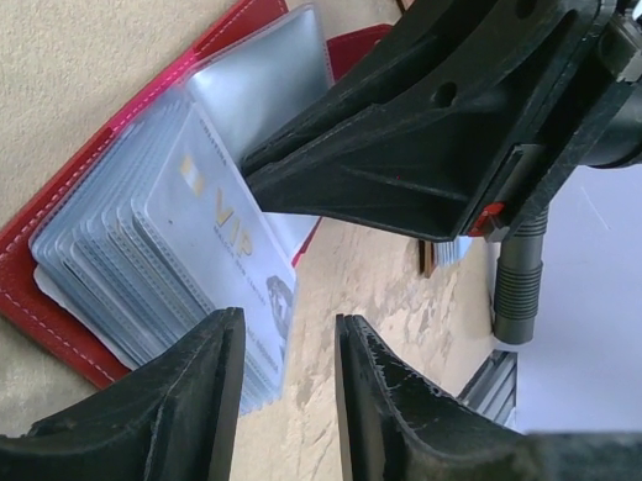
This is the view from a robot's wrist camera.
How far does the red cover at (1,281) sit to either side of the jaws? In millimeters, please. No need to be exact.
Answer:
left by 69
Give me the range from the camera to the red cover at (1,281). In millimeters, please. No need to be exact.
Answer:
129
